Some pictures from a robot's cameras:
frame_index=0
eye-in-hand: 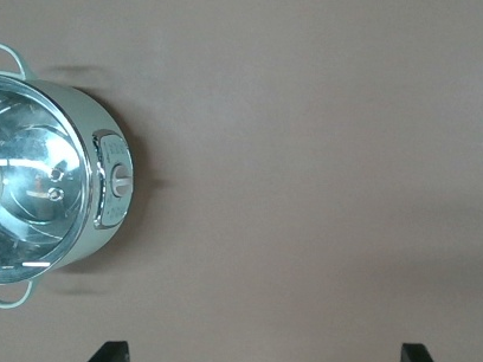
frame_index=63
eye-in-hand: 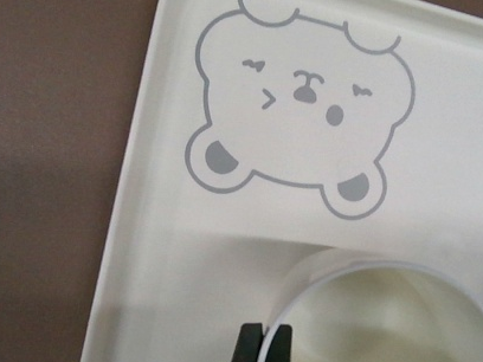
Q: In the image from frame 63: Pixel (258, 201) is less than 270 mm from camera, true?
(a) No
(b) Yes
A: b
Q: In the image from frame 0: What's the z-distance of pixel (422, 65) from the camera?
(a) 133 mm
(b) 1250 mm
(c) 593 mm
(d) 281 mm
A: c
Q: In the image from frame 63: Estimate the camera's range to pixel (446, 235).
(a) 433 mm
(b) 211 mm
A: b
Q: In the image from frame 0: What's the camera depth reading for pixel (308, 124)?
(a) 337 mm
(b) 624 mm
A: b
